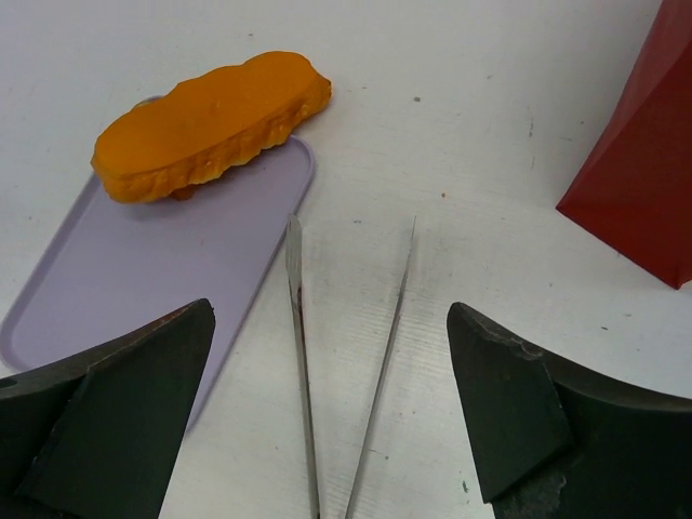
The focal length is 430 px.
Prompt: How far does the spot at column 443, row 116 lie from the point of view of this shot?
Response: 41.1 centimetres.

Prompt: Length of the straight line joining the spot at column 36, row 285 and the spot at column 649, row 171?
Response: 53.3 centimetres.

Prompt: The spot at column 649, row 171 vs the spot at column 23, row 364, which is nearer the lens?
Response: The spot at column 649, row 171.

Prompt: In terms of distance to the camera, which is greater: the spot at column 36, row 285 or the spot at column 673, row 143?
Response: The spot at column 36, row 285.

